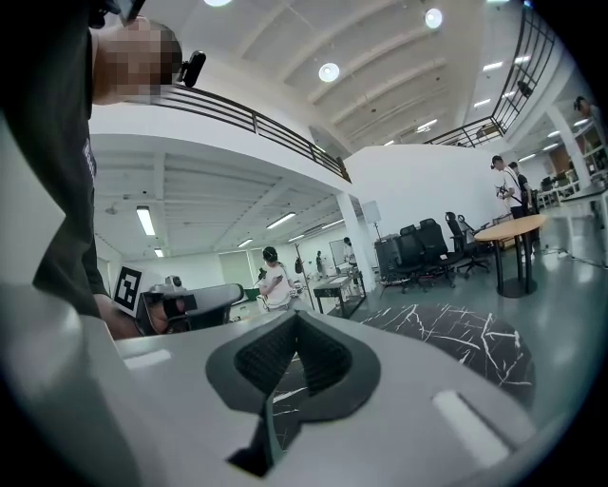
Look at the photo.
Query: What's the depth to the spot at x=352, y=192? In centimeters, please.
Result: Approx. 373.2 cm.
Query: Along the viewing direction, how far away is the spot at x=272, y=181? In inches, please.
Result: Approx. 100.7 in.
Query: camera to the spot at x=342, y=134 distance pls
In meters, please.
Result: Approx. 5.688 m.
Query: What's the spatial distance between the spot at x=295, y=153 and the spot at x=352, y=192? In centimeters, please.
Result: Approx. 212.8 cm.
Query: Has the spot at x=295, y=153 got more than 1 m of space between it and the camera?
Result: Yes.
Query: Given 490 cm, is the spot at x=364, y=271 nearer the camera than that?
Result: Yes.
